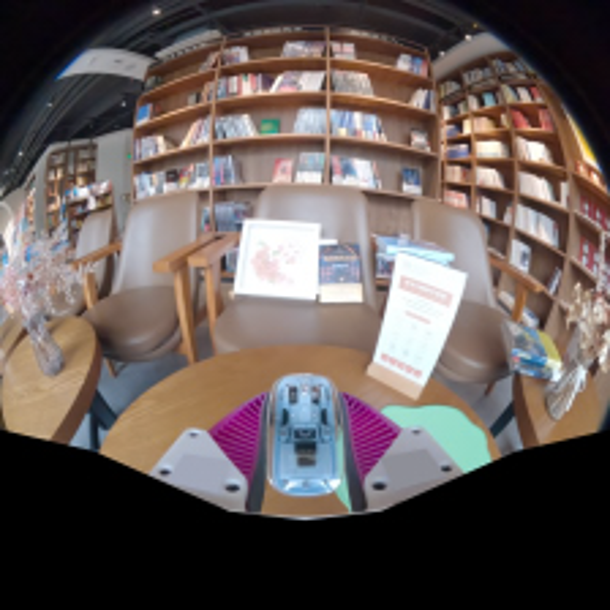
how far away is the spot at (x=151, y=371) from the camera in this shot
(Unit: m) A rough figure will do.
about 1.03 m
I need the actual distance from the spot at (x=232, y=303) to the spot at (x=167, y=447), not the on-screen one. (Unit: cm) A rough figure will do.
about 60 cm
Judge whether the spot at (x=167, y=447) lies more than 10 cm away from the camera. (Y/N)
Y
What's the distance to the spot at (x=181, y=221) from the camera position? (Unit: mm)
about 887 mm
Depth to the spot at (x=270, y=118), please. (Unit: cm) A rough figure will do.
about 151 cm
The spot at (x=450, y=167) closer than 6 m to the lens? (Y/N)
Y
